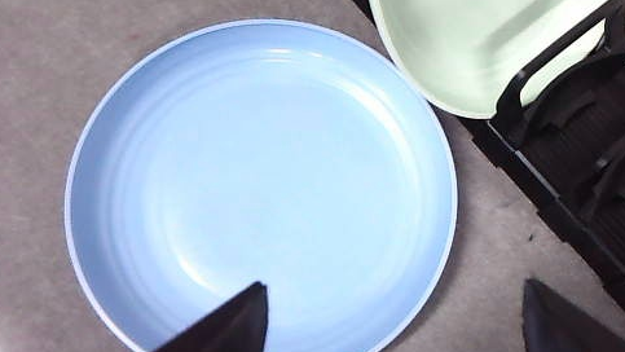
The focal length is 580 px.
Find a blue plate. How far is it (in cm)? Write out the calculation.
Position in the image: (262, 202)
Edges: (77, 144), (448, 257)
Apparent size = √((448 - 77)² + (257 - 144)²) = 388 px
True size ≈ 19.5 cm
Depth = focal length × true size / apparent size = 580 × 19.5 / 388 = 29.1 cm
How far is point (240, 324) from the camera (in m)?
0.102
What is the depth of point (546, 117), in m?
0.348
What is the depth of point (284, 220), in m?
0.322
